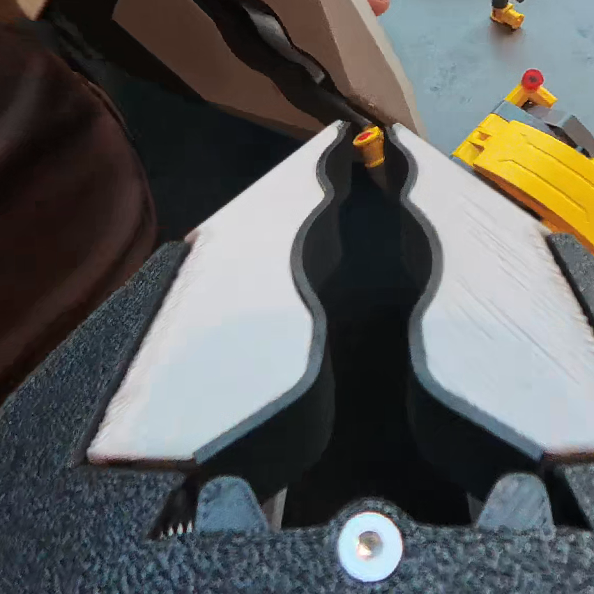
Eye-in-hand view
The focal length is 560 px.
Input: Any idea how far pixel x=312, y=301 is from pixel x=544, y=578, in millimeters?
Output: approx. 46 millimeters
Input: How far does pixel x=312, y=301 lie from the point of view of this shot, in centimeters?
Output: approx. 8.6 centimeters
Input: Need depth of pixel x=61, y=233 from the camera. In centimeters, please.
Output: approx. 27.2 centimeters
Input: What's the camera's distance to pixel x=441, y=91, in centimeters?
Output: approx. 22.2 centimeters
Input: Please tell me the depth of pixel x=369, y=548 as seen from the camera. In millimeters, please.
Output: approx. 59 millimeters
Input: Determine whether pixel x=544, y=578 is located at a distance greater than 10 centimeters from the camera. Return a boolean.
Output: false
